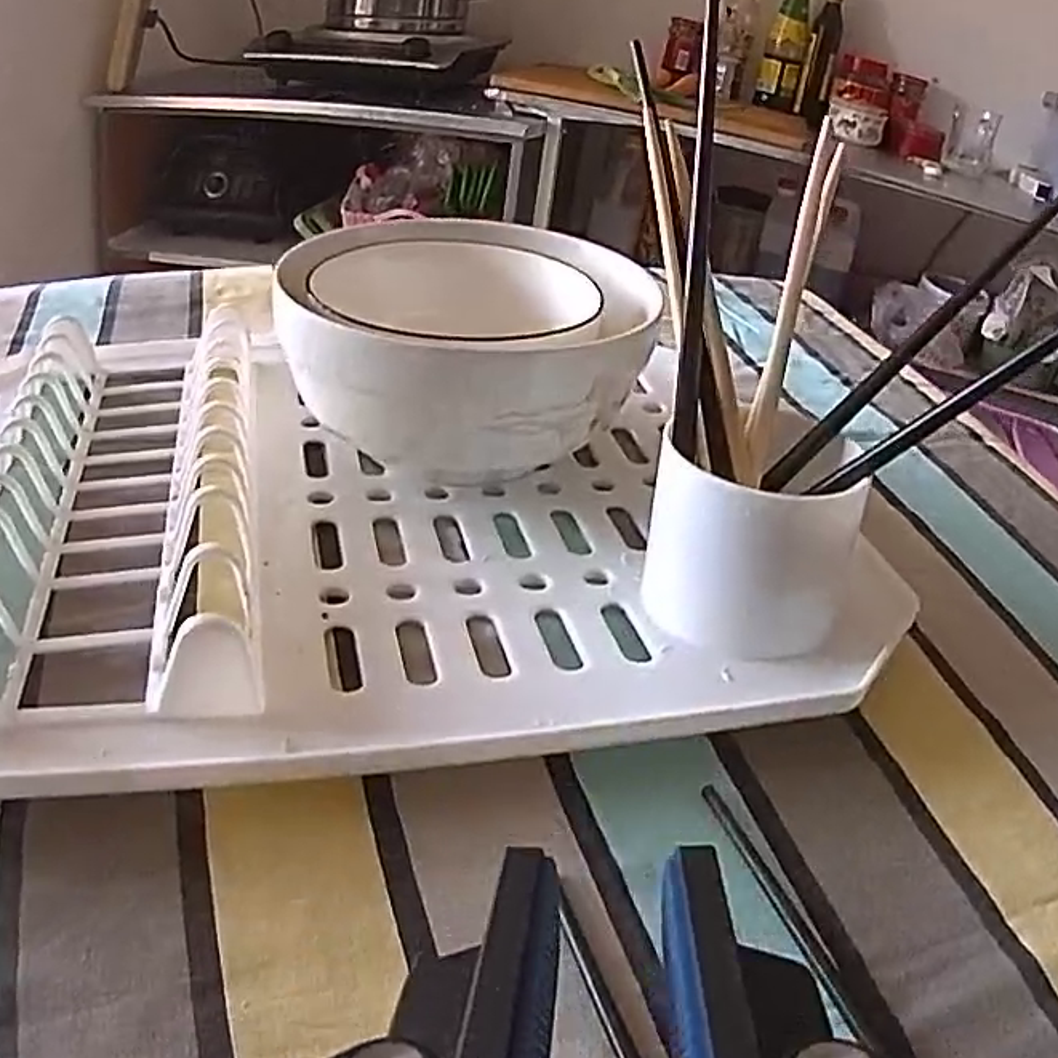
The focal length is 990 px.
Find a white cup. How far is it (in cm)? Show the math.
Position in the image: (741, 575)
Edge pixels: (649, 542), (851, 578)
Span in pixels = sqrt((851 - 649)^2 + (578 - 542)^2) = 205 px
True span: about 6.6 cm
Depth = focal length * true span / span in pixels = 990 * 6.6 / 205 = 31.9 cm
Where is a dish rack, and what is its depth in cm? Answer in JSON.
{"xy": [92, 567], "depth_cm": 30.8}
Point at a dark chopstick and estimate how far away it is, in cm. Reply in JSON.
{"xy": [839, 416], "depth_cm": 31.9}
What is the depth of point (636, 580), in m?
0.35
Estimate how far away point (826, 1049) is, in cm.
8.0
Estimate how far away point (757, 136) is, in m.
1.19
